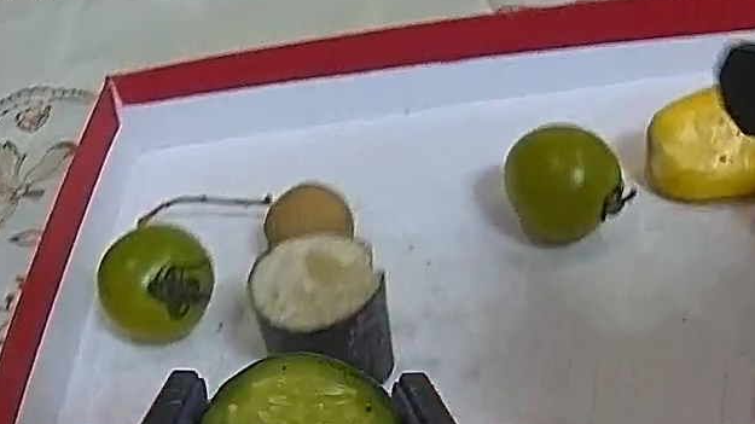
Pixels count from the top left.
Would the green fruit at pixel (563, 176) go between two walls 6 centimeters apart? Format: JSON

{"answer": true}

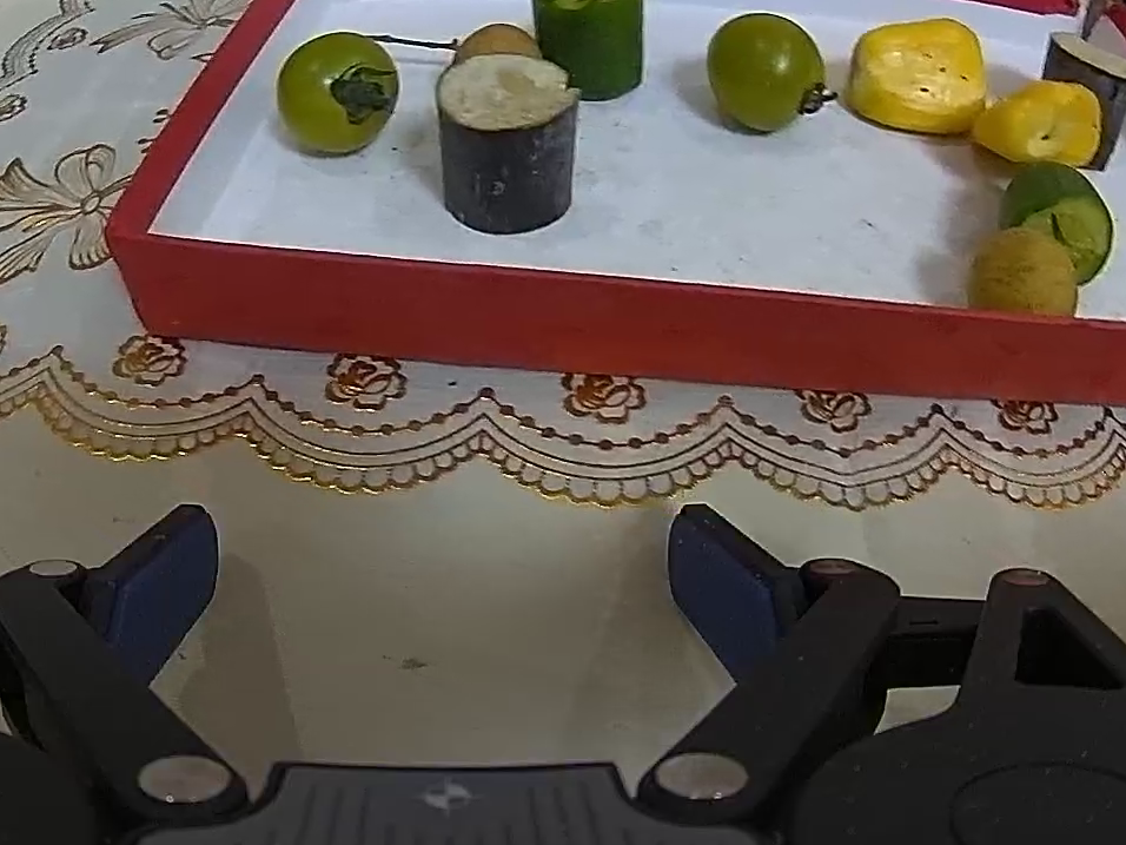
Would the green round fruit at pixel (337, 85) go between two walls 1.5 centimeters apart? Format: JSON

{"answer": false}

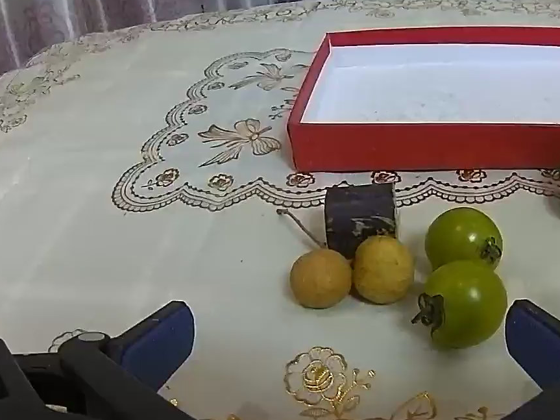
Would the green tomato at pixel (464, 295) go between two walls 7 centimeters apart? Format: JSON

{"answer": true}

